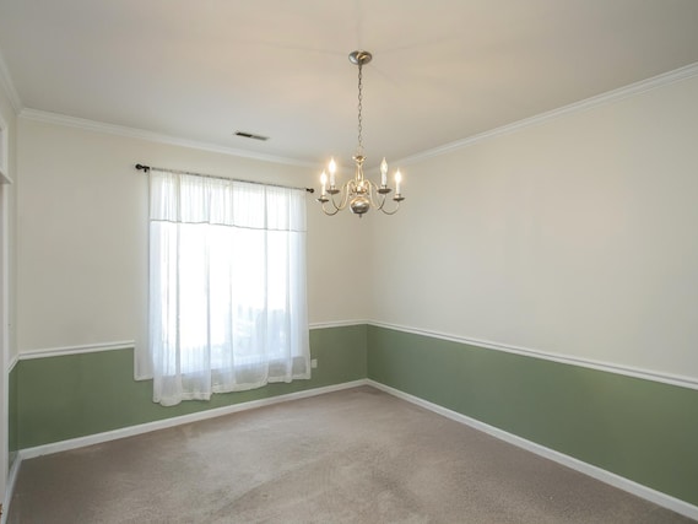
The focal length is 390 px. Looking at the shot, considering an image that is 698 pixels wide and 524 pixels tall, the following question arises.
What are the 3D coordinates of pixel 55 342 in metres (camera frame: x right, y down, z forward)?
(-2.34, 0.65, 3.21)

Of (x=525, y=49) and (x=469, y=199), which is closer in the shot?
(x=525, y=49)

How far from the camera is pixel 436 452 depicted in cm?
313

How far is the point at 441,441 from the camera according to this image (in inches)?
131

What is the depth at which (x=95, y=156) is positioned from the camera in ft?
11.1

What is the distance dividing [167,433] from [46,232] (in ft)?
6.40

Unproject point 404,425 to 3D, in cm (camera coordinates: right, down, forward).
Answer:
(52, 152, 366)

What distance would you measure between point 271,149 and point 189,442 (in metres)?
2.80

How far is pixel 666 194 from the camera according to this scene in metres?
2.43

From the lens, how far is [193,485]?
2698 millimetres

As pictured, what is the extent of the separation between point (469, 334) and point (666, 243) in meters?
1.73

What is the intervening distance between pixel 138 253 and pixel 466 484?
323cm

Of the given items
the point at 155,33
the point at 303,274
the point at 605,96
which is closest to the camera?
the point at 155,33

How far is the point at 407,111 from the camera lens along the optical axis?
9.90 feet

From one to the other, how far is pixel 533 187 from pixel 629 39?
1258 mm

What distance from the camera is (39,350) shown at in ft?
10.3

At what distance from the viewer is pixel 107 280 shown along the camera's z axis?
3414mm

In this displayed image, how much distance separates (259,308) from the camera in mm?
4113

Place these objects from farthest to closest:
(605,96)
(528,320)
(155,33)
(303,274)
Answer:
(303,274) → (528,320) → (605,96) → (155,33)

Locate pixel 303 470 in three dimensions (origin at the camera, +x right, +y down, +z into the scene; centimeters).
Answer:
(-33, 151, 287)

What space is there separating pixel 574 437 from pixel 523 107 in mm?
2483

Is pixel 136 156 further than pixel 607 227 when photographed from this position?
Yes

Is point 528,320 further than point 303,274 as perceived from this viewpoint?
No
